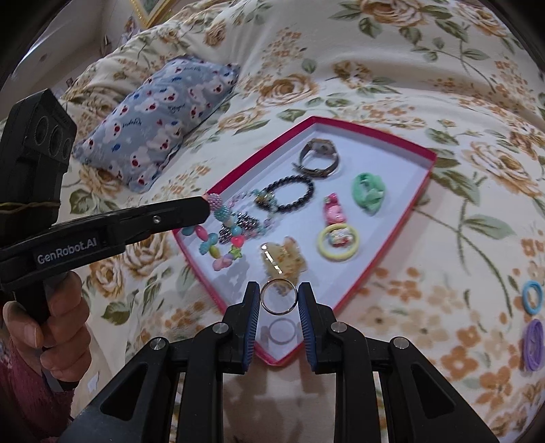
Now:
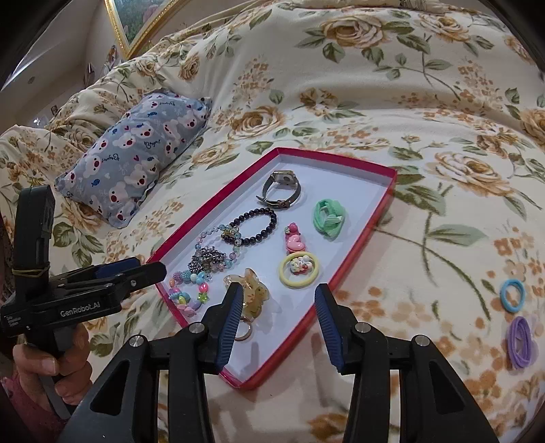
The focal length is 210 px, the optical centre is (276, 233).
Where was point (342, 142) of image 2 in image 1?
[377, 117]
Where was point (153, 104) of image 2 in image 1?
[177, 69]
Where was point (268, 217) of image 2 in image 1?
[305, 185]
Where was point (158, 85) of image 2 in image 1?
[181, 51]
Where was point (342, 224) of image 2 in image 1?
[382, 200]
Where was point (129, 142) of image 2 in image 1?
[152, 107]
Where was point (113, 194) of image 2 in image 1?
[134, 159]
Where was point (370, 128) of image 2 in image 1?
[406, 106]
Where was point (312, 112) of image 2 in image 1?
[346, 85]
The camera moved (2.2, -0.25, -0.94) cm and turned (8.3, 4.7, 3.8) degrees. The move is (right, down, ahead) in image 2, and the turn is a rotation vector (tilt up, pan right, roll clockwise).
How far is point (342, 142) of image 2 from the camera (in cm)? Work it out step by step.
Same point in image 1: (377, 117)
Lens distortion: too large to triangulate
Depth by eye ≈ 37.6 cm
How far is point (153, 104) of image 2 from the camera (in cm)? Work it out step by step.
Same point in image 1: (177, 69)
Lens distortion: too large to triangulate
Depth by eye ≈ 53.3 cm
